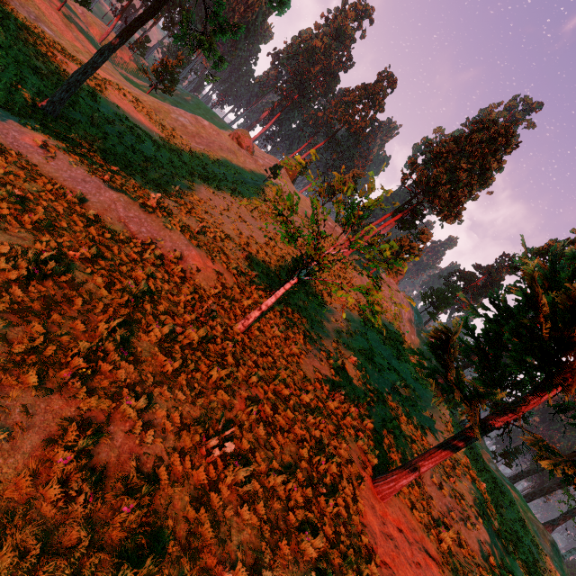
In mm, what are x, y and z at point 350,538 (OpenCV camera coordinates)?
(1477, 5919, 6801)

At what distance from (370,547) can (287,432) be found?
3.25 m

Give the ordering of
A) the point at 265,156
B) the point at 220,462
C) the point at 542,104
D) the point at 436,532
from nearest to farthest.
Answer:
the point at 220,462 < the point at 436,532 < the point at 265,156 < the point at 542,104

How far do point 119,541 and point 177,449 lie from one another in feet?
5.05

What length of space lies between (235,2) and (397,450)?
98.5 metres

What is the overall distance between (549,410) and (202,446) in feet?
350

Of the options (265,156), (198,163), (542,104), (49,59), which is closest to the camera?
(49,59)

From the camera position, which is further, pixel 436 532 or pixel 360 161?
pixel 360 161

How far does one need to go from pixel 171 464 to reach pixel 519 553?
1178 inches

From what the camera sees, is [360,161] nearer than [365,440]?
No

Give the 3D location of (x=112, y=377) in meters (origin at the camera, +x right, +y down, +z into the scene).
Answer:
(-3.40, 1.73, 5.57)

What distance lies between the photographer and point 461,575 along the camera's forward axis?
9398 mm

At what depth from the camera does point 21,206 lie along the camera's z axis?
8.52 meters

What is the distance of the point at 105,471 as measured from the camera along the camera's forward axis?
462 centimetres

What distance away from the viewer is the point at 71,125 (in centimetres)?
1777

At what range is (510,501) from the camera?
26.5 m

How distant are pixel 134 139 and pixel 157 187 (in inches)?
270

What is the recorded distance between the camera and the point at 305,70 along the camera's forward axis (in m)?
62.9

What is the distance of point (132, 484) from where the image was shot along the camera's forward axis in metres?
4.55

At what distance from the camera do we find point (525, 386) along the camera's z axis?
30.6 m

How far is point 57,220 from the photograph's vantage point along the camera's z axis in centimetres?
898

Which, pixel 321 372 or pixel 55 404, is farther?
pixel 321 372

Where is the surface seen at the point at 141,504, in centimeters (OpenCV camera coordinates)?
(-229, 338, 450)
